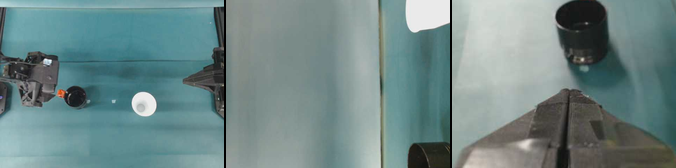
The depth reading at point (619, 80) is 19.0 inches.
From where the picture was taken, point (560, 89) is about 19.3 inches away.
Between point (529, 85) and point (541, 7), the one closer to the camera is point (529, 85).
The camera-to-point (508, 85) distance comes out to 19.9 inches.
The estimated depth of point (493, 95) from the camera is 19.6 inches.
